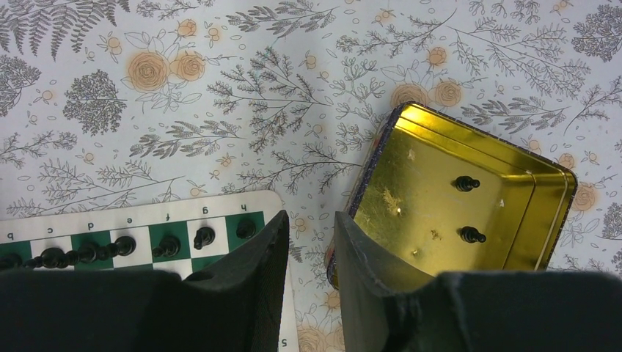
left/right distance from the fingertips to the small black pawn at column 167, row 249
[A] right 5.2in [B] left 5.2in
[B] left 5.2in
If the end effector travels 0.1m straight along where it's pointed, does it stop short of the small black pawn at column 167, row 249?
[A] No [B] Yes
[A] No
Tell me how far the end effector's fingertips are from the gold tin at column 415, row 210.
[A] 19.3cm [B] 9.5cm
[A] 19.3cm
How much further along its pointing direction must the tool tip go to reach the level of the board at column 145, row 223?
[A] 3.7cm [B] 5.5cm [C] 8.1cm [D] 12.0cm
[C] 8.1cm
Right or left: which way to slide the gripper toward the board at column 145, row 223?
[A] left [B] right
[A] left
